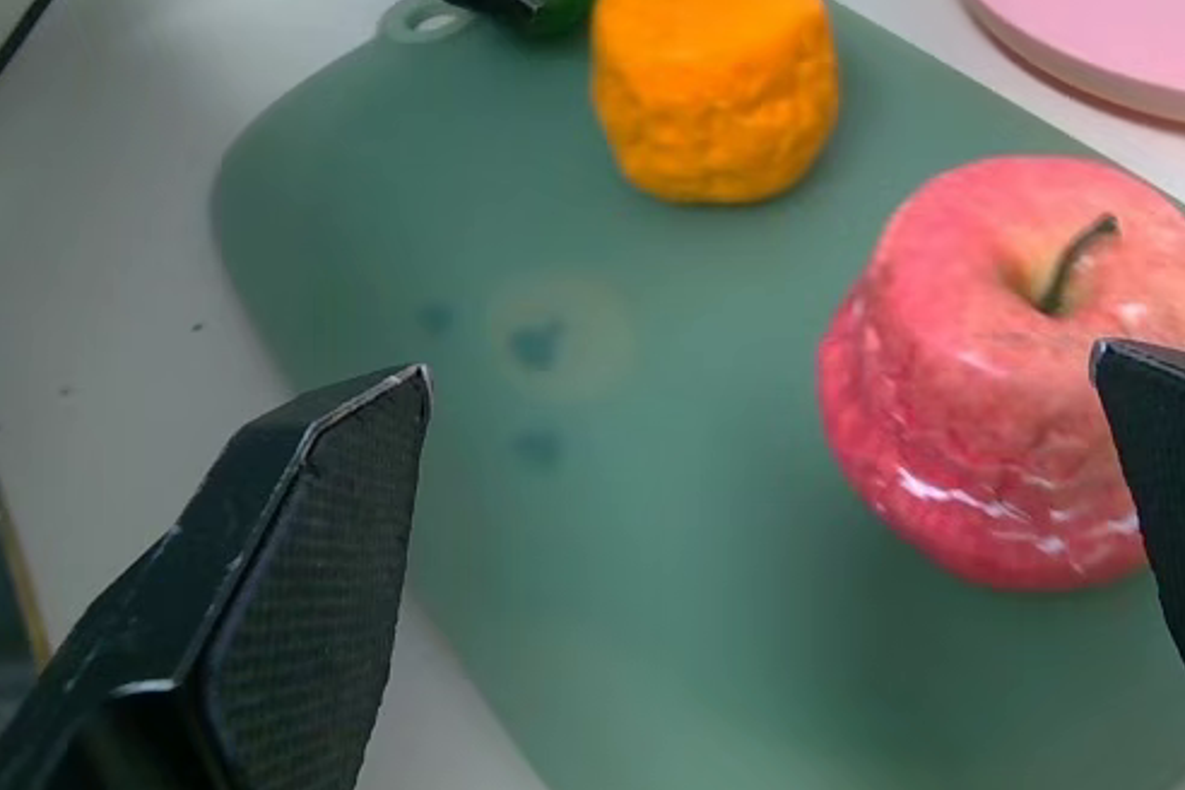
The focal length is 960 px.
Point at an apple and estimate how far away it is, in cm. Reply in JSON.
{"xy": [964, 427], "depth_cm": 15.6}
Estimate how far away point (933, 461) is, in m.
0.16
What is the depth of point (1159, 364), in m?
0.09
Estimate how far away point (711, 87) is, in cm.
22.7
